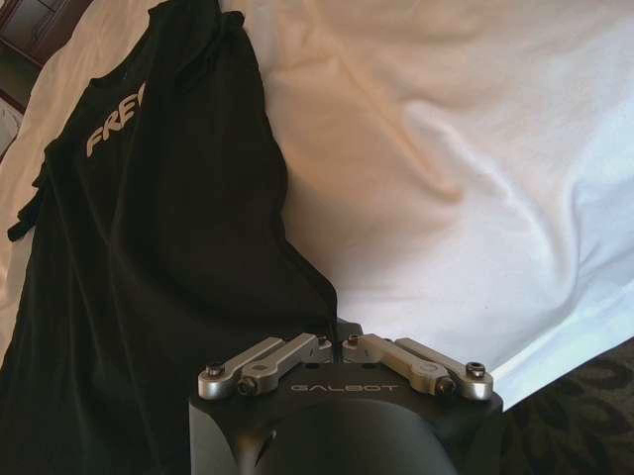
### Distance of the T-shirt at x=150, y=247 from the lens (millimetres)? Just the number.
328

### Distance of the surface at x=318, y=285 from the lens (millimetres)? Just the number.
235

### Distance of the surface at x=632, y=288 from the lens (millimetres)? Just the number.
294

